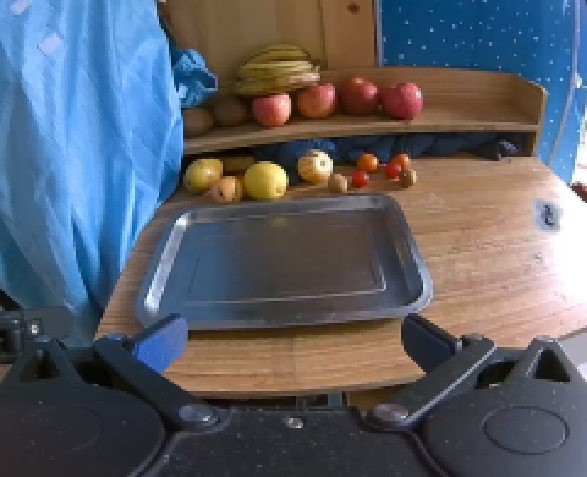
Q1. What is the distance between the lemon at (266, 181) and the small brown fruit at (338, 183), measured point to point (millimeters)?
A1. 98 millimeters.

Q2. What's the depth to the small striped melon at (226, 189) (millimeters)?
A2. 438 millimeters.

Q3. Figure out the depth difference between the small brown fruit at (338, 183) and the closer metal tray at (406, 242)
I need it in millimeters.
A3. 93 millimeters.

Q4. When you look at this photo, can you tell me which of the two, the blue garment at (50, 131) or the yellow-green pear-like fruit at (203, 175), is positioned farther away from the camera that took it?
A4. The yellow-green pear-like fruit.

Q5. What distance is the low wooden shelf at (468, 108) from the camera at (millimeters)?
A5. 515 millimeters.

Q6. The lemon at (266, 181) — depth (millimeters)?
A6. 436 millimeters.

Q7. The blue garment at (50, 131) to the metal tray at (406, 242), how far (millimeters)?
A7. 418 millimeters.

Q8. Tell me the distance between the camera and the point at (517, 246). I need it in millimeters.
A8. 339 millimeters.

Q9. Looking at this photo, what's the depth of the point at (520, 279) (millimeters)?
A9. 304 millimeters.

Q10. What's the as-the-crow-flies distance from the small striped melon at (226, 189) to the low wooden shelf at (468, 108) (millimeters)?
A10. 451 millimeters.

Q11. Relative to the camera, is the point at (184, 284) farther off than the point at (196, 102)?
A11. No.

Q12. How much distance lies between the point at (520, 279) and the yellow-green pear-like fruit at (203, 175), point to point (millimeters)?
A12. 445 millimeters.

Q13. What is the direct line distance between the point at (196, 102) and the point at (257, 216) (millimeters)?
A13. 234 millimeters.

